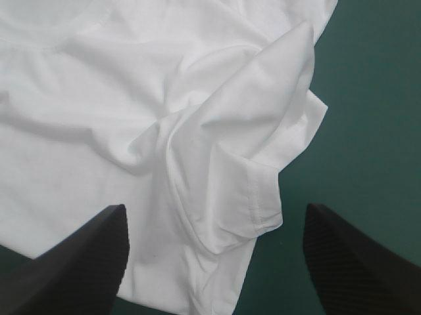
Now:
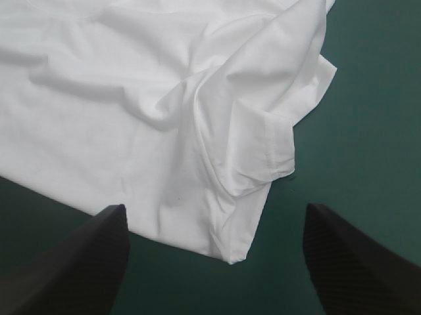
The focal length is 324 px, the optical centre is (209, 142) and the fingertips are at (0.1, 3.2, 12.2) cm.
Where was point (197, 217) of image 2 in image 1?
[175, 275]
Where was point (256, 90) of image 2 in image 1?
[237, 135]
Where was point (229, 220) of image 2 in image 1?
[211, 279]
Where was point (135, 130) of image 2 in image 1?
[106, 174]
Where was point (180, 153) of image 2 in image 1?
[154, 206]
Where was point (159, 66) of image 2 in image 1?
[132, 103]
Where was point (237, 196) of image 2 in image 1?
[219, 253]
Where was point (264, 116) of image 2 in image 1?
[247, 166]
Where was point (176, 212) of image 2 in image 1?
[152, 270]
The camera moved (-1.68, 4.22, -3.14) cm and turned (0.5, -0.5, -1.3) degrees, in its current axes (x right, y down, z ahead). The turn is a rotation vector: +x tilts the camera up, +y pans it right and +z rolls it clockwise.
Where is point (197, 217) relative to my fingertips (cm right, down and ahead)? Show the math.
Same point in image 1: (175, 275)
Lens distortion: small
Corrected for the turn = (175, 275) rotated by (-0.5, 0.5, 1.3) degrees = (175, 277)
Shift in y = 277 - 217 = 60 px
Pixels from centre = 277 - 142 = 135 px
Depth = (focal length * move down - pixels from centre * move ahead) / shift = (324 * 4.22 - 135 * (-3.14)) / 60 = (1367.28 - (-423.9)) / 60 = 1791.18 / 60 = 29.9 cm
Right of the camera = (x - centre x) * depth / focal length = (197 - 209) * 29.9 / 324 = -1.1 cm
Down from the camera = (y - centre y) * depth / focal length = (217 - 142) * 29.9 / 324 = 6.9 cm
From the fingertips = (right, down, depth) - fingertips = (-1.1, 6.9, 29.9) - (0.1, 3.2, 12.2) = (-1.2, 3.7, 17.7) cm
Would closing now pinch that exact spot? no
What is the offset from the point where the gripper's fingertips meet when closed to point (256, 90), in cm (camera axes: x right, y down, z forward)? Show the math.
Same point in image 1: (237, 135)
Lens distortion: small
Corrected for the turn = (237, 135) rotated by (-0.5, 0.5, 1.3) degrees = (240, 138)
Shift in y = 138 - 90 = 48 px
Pixels from centre = 138 - 142 = -4 px
Depth = (focal length * move down - pixels from centre * move ahead) / shift = (324 * 4.22 - (-4) * (-3.14)) / 48 = (1367.28 - 12.56) / 48 = 1354.72 / 48 = 28.2 cm
Right of the camera = (x - centre x) * depth / focal length = (256 - 209) * 28.2 / 324 = 4.1 cm
Down from the camera = (y - centre y) * depth / focal length = (90 - 142) * 28.2 / 324 = -4.5 cm
From the fingertips = (right, down, depth) - fingertips = (4.1, -4.5, 28.2) - (0.1, 3.2, 12.2) = (4.0, -7.7, 16.0) cm
Would closing now pinch that exact spot? no
